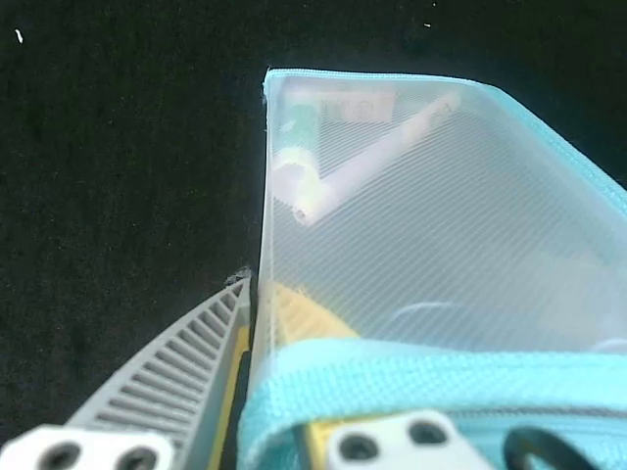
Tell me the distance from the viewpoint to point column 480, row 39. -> roughly 26.1 cm
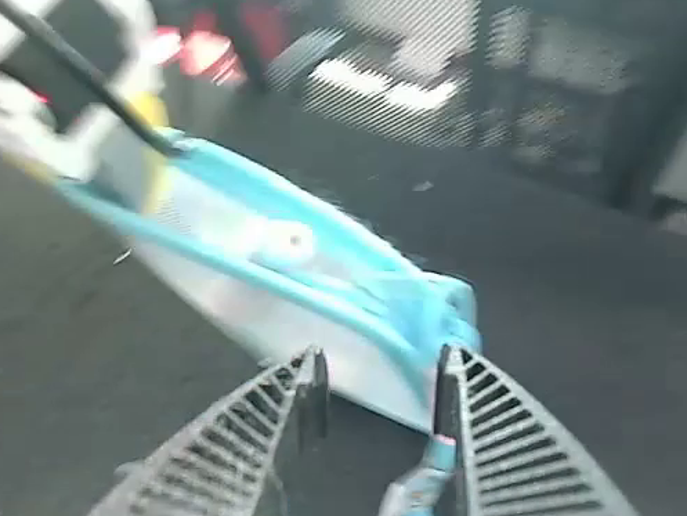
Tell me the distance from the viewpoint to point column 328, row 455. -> roughly 32.0 cm
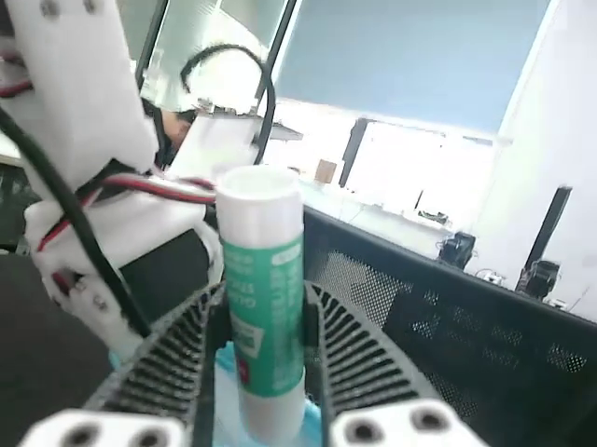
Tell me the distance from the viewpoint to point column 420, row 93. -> roughly 265.2 cm
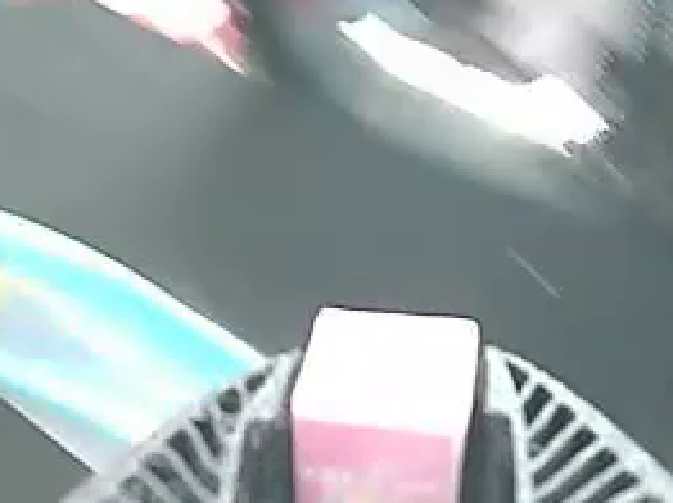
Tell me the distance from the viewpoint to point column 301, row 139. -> roughly 66.8 cm
